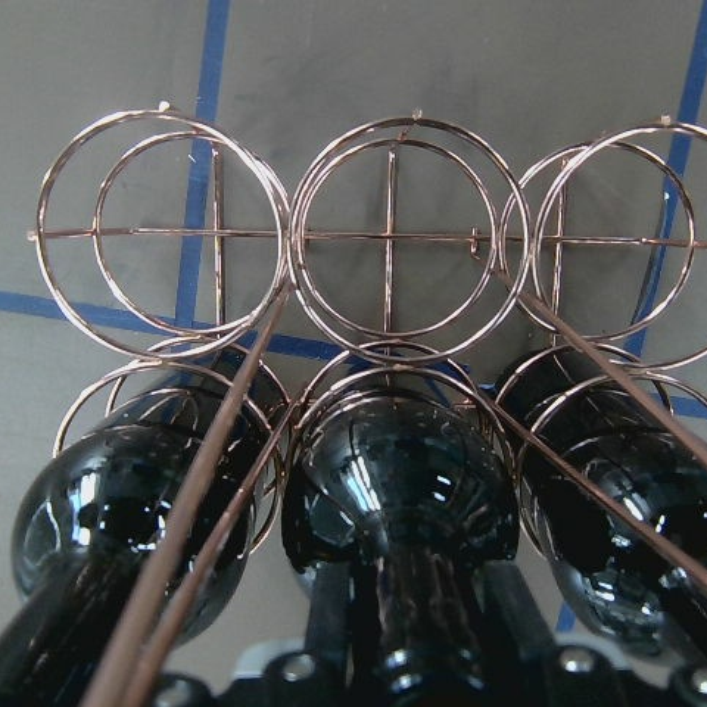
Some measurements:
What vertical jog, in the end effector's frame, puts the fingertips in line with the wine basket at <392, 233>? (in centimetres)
10.2 centimetres up.
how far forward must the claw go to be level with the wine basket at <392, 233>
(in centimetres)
20.0 centimetres forward.
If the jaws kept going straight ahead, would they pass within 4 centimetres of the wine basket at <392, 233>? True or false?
False
